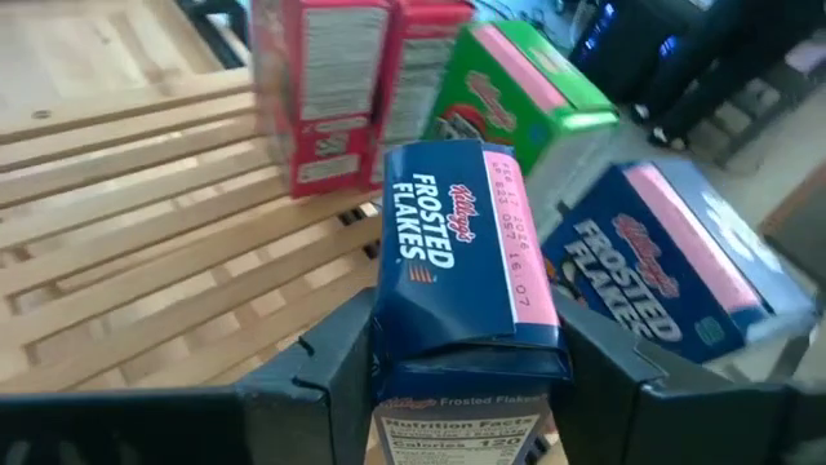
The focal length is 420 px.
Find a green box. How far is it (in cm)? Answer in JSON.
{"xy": [518, 101], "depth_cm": 16.7}
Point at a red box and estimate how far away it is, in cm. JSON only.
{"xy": [316, 36], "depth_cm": 17.6}
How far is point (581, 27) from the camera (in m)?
2.990
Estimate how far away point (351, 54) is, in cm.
19.1
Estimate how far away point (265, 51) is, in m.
0.214
